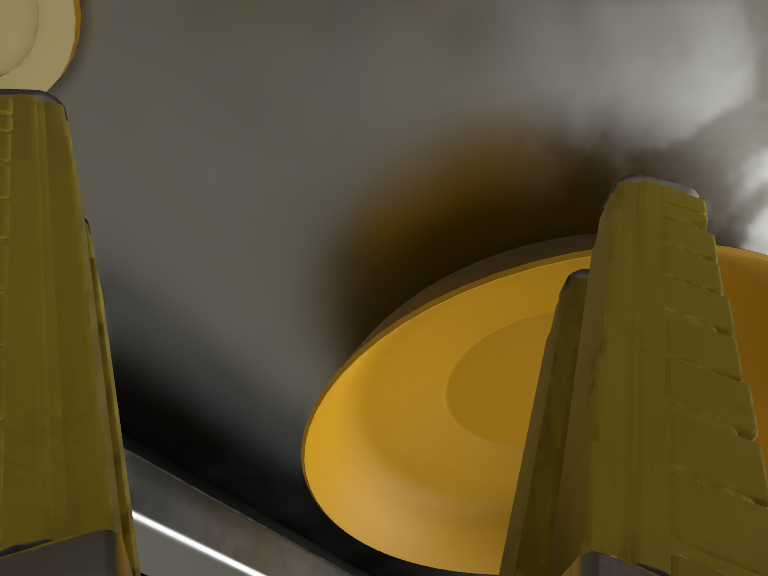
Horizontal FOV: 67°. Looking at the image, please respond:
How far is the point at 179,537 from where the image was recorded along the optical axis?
0.313 m

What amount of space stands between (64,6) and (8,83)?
0.039 meters

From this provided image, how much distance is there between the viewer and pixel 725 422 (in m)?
0.082

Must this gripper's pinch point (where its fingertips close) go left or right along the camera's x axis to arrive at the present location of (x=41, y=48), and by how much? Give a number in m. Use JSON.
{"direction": "left", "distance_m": 0.110}

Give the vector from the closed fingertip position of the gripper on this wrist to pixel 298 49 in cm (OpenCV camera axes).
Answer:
(-2.2, -6.8, 6.6)

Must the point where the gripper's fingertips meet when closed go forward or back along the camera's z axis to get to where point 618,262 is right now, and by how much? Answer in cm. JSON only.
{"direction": "back", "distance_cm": 3.5}

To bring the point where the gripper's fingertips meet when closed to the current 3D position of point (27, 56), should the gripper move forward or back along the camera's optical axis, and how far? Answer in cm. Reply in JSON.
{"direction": "forward", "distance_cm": 5.9}

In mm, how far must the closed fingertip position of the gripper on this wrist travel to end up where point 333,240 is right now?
124

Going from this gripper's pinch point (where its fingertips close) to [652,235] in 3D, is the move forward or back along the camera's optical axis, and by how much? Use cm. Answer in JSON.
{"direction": "back", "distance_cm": 2.8}

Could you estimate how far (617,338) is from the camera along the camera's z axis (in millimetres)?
94

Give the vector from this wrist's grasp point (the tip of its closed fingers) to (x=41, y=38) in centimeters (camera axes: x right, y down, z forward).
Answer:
(-10.8, -6.7, 5.4)

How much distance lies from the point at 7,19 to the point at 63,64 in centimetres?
2.0

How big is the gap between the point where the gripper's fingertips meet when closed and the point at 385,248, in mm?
128

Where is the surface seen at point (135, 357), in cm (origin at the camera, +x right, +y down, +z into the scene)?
(-13.5, 3.8, 31.7)

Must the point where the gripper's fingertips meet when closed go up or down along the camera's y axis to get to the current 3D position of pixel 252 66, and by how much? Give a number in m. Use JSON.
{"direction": "up", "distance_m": 0.063}

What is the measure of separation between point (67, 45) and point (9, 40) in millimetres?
20

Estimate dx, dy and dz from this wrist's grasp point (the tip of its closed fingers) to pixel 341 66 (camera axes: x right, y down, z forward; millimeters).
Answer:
(-7, -63, 70)

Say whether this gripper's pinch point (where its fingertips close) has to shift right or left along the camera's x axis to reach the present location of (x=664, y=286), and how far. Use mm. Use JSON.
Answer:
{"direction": "right", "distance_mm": 60}

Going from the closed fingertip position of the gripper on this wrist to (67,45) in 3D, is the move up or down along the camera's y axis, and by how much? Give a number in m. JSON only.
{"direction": "up", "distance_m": 0.065}

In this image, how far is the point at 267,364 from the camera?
324 millimetres
